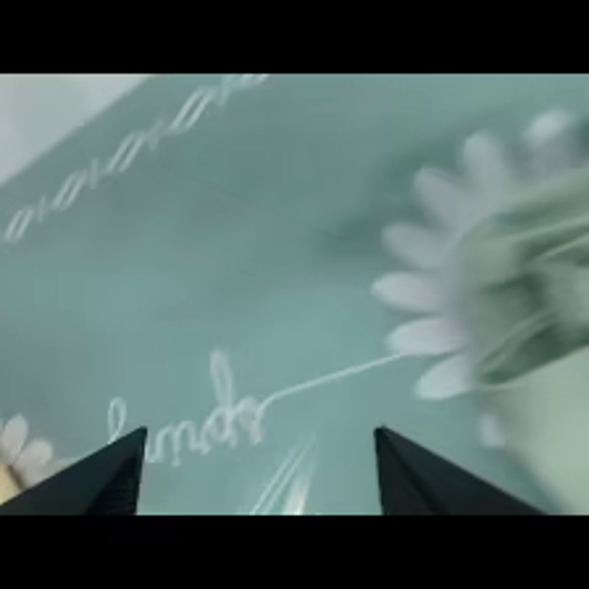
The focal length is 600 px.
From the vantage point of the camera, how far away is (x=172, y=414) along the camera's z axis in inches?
11.84

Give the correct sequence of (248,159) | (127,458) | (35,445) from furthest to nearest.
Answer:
(35,445)
(248,159)
(127,458)

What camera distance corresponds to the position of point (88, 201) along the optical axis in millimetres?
279

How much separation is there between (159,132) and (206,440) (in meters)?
0.15

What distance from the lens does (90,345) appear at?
12.09 inches

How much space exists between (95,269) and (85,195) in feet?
0.12

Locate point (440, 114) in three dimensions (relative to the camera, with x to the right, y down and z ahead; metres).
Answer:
(0.064, -0.074, 0.208)

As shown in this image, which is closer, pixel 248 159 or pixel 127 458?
pixel 127 458

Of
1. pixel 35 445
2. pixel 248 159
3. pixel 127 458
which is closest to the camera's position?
pixel 127 458

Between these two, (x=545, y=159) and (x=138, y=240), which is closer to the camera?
(x=545, y=159)

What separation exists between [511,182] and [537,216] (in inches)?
0.58

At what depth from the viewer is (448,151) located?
0.694 ft

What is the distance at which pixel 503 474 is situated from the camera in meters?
0.24

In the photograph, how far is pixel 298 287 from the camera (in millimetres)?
252

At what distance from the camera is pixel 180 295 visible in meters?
0.28

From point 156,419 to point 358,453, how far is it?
0.10 meters

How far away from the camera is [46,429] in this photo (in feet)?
1.12

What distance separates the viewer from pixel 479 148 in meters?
0.21

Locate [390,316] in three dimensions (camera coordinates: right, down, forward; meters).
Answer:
(0.054, -0.004, 0.240)

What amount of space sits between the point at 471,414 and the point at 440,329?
0.04m

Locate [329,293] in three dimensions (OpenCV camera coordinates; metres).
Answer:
(0.031, -0.014, 0.248)

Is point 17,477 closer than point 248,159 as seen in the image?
No

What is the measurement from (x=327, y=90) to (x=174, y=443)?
7.16 inches
